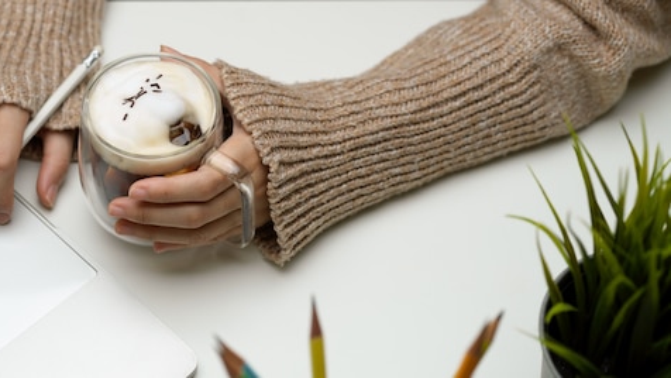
How far back from the lens is the double-walled glass mug at (152, 131) (m)?
=> 0.923
What's the depth to the spot at (615, 35) (m)?
=> 1.033
Range to the spot at (299, 58) (m)?
=> 1.106
What's the range from the camera to the spot at (339, 130) (m)?
=> 1.019
How far is it from the double-walled glass mug at (152, 131) over to the spot at (82, 284) (m)?
=> 0.118
what is distance of the spot at (82, 284) to the camera
[m]
=> 0.982
